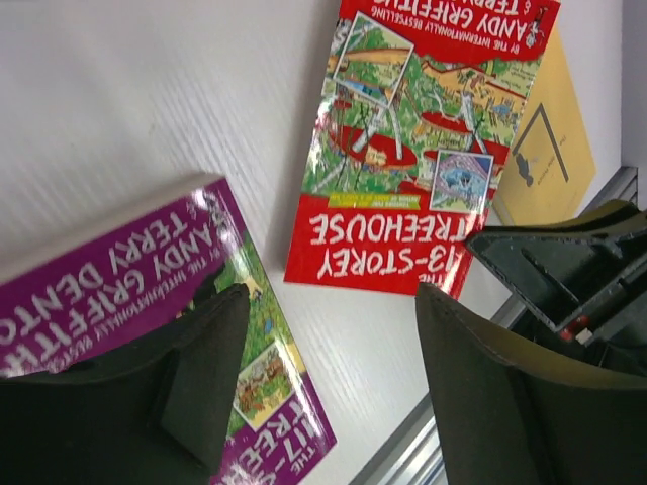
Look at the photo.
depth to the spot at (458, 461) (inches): 3.8
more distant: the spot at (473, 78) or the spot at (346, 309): spot at (346, 309)
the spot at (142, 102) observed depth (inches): 6.9
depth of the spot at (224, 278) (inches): 7.5
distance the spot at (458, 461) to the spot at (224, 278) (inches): 5.1
